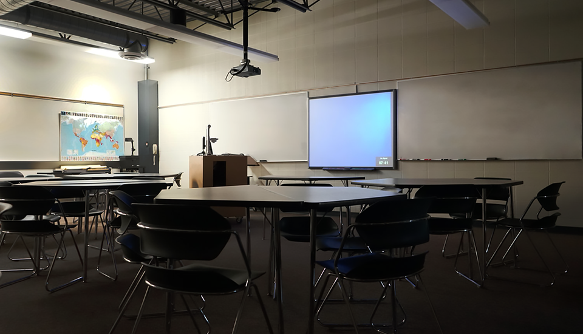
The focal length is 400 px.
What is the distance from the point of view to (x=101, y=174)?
17.5 feet

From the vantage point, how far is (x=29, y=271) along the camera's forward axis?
3607 mm

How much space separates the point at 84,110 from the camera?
936 centimetres

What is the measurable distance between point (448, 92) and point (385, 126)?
111 centimetres

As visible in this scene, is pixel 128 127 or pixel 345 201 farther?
pixel 128 127

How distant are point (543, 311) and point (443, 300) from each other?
1.96ft

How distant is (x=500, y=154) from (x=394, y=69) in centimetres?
212

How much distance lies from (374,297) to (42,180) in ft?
14.2

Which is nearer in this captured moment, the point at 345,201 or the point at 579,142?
the point at 345,201

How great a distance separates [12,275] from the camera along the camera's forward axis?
11.4ft

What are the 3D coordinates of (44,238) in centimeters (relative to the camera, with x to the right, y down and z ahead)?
(-239, 69, 388)

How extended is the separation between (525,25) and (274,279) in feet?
16.7

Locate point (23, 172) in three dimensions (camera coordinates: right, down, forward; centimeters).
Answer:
(-563, 12, 845)

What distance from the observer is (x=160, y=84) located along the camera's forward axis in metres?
10.1

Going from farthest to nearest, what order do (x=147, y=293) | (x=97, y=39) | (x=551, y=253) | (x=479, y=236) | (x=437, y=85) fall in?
(x=97, y=39) > (x=437, y=85) > (x=479, y=236) > (x=551, y=253) > (x=147, y=293)

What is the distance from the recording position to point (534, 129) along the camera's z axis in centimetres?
552

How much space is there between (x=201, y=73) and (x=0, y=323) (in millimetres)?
7503

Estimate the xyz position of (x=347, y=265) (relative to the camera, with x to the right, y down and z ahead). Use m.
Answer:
(0.27, 0.46, 1.90)

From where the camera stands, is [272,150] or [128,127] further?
[128,127]

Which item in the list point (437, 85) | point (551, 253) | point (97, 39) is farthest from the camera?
point (97, 39)

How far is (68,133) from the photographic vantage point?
359 inches

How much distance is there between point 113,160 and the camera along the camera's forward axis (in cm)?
999

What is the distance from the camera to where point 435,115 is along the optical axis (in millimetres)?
6270
